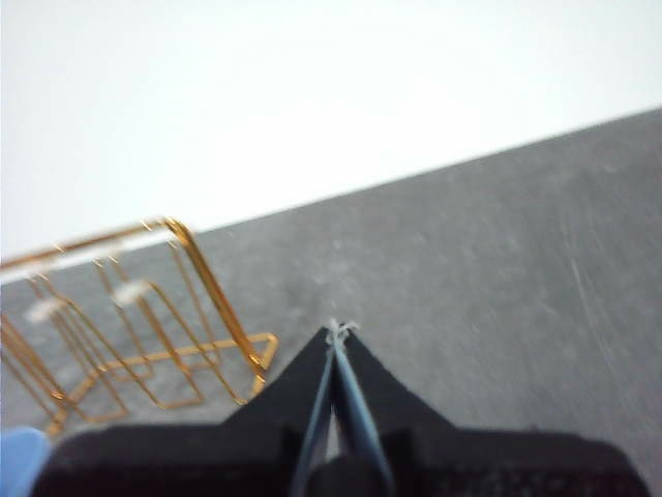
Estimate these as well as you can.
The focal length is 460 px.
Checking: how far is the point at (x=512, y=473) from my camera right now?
roughly 5.4cm
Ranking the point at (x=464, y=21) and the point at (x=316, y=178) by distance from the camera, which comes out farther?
the point at (x=316, y=178)
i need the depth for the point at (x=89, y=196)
roughly 83.5cm
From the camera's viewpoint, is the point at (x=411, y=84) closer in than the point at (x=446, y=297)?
no
